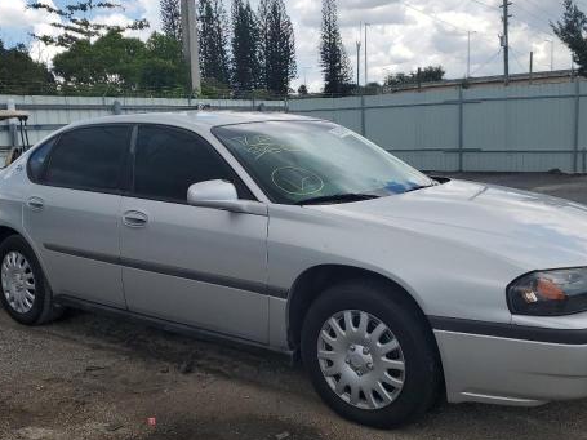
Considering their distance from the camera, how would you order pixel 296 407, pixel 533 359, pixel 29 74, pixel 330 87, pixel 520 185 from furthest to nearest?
pixel 330 87
pixel 29 74
pixel 520 185
pixel 296 407
pixel 533 359

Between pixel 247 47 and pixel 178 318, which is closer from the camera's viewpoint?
pixel 178 318

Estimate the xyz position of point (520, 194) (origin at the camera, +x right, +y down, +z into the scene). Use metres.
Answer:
(1.38, -0.16, 4.24)

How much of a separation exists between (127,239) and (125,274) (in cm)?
23

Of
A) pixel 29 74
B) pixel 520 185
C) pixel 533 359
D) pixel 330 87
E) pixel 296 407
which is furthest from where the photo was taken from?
pixel 330 87

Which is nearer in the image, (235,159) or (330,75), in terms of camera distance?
(235,159)

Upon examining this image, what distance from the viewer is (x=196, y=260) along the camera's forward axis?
13.0 ft

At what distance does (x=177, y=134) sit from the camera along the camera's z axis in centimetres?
434

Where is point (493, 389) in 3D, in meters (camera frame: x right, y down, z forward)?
(0.90, 0.76, 3.09)

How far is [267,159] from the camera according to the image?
4042mm

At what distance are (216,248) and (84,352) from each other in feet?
5.12

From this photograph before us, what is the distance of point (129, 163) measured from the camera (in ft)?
14.8

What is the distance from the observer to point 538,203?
3.95 m

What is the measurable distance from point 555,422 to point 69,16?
53890 mm

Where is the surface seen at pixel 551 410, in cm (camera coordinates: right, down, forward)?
(136, 100, 362)

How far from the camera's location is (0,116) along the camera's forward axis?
12172 mm

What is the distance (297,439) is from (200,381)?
3.26 ft

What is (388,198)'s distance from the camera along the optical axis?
386cm

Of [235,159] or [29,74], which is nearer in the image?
[235,159]

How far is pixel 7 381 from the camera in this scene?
432cm

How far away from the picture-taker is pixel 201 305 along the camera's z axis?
400 centimetres

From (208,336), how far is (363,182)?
50.2 inches

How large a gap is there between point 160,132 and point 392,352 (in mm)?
2096
